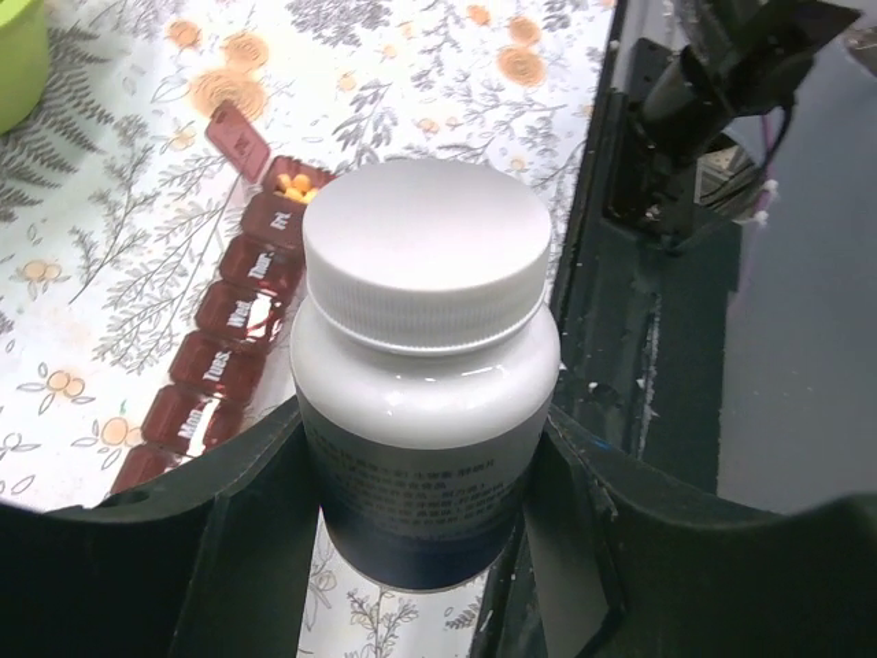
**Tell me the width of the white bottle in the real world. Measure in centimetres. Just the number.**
4.5

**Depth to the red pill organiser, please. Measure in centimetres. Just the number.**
24.3

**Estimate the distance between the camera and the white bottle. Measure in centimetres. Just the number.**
7.7

